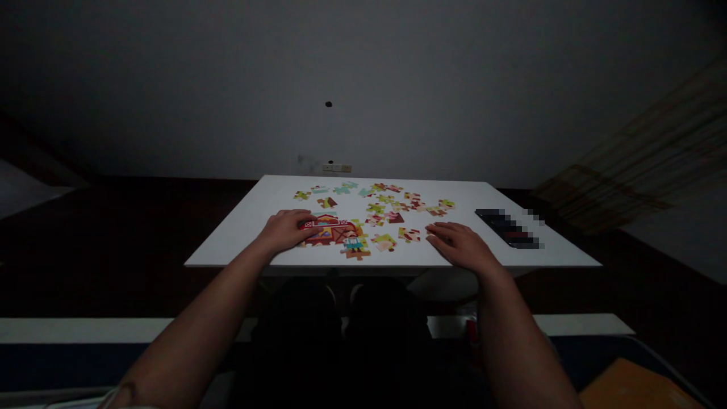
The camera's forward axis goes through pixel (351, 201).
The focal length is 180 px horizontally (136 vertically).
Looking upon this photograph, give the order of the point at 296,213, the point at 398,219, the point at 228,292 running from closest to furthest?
1. the point at 228,292
2. the point at 296,213
3. the point at 398,219

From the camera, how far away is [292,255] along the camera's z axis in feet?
1.218

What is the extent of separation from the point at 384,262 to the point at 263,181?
0.534 meters

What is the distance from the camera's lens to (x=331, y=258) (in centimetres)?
37.2

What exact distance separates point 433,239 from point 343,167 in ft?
4.157

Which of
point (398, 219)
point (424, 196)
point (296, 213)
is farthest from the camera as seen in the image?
point (424, 196)

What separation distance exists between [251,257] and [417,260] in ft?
1.089

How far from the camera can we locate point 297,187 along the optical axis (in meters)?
0.600

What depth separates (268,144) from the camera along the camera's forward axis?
49.62 inches

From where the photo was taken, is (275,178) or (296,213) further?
(275,178)

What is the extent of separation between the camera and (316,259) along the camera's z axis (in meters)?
0.366

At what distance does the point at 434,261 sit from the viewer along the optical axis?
38.2cm

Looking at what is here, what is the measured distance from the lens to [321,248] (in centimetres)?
39.3

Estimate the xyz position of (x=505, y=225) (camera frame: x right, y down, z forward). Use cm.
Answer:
(41.6, 8.5, 47.5)

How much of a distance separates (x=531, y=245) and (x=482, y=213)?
0.471 ft

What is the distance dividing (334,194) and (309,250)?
0.862 feet

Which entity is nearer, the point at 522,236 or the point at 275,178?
the point at 522,236

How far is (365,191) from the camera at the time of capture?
600 mm

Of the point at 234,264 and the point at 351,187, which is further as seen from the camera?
the point at 351,187

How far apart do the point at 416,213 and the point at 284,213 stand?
367 mm

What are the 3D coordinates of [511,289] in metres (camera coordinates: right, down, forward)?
(0.280, 0.202, 0.307)

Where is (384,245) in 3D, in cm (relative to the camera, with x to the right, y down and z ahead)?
(7.5, 13.2, 40.8)

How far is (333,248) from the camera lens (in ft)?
1.291
